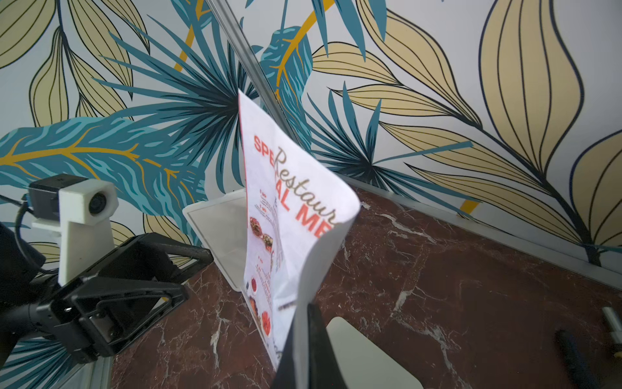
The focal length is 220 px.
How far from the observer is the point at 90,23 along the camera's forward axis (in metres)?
0.430

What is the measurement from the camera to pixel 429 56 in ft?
0.947

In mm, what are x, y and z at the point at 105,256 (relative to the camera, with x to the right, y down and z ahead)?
(-206, 62, 224)

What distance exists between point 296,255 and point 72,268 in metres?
0.233

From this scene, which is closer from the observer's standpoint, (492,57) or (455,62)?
(492,57)

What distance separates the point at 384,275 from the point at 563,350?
20.9 centimetres

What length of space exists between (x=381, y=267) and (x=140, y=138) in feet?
1.982

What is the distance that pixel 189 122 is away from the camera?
0.577 m

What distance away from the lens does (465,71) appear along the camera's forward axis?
0.270 meters

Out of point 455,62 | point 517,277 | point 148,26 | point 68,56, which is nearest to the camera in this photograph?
point 455,62

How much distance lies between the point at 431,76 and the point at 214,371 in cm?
59.0

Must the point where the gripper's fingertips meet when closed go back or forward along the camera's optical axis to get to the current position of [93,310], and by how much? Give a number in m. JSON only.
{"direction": "forward", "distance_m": 0.085}

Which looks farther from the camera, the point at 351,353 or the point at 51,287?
the point at 351,353

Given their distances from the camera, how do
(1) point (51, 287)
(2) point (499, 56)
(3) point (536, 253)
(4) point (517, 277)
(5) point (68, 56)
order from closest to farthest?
(1) point (51, 287)
(2) point (499, 56)
(4) point (517, 277)
(3) point (536, 253)
(5) point (68, 56)

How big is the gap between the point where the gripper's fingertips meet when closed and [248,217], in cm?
8.0

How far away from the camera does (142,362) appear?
0.498 m

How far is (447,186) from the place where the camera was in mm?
401

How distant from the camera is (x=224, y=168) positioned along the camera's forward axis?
662 millimetres

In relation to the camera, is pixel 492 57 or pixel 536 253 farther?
pixel 536 253

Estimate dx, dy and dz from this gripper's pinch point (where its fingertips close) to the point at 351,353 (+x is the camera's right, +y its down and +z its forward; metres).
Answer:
(0.069, 0.179, 0.238)

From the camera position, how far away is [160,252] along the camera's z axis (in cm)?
24.5

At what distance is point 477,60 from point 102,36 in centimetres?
66.1

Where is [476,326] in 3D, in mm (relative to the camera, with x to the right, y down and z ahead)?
(230, 170, 294)

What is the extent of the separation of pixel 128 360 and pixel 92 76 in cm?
60.1

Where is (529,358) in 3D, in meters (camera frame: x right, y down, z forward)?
(0.262, 0.182, 0.256)

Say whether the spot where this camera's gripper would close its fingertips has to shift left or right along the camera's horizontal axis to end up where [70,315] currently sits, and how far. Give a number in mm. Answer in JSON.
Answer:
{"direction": "left", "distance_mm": 197}

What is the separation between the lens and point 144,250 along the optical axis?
242mm
